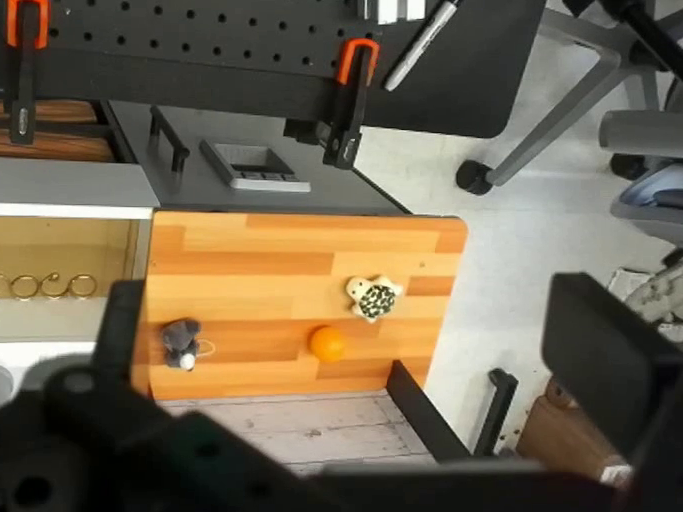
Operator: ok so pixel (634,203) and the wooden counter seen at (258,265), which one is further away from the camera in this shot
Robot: Pixel (634,203), I'd say.
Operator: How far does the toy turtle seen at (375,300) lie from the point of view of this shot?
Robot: That's 93.9 cm.
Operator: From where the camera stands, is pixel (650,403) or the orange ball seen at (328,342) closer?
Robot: That's pixel (650,403).
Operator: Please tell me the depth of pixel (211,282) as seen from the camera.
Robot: The camera is 83.9 cm from pixel (211,282).
